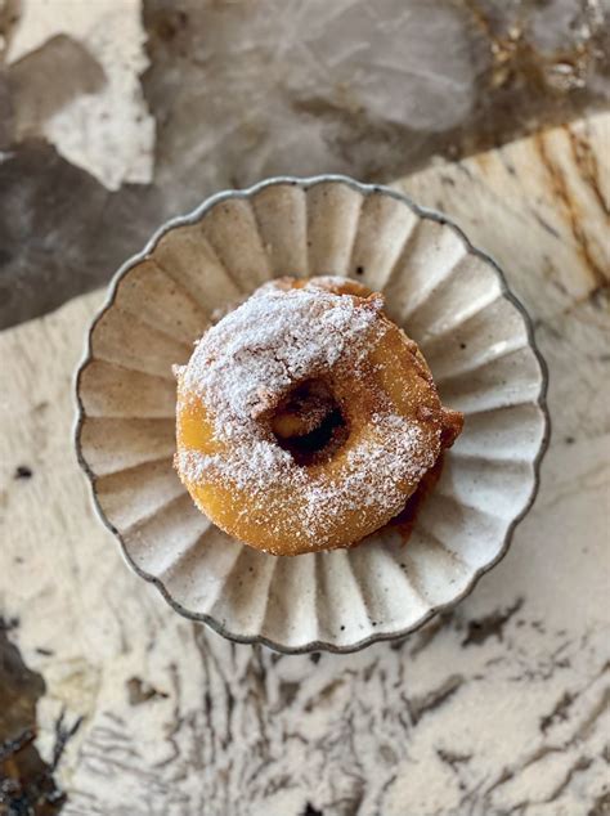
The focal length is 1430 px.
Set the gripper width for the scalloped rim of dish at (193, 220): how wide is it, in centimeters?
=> Approximately 16.6 centimeters.
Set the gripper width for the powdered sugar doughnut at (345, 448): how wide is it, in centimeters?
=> Approximately 8.6 centimeters.
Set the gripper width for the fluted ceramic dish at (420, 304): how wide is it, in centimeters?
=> Approximately 16.2 centimeters.
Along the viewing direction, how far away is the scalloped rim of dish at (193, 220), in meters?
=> About 0.500 meters.
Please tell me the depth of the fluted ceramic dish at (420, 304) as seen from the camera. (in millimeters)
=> 503 millimeters from the camera.
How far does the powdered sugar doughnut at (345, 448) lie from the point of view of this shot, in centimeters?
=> Close to 46.3 centimeters.
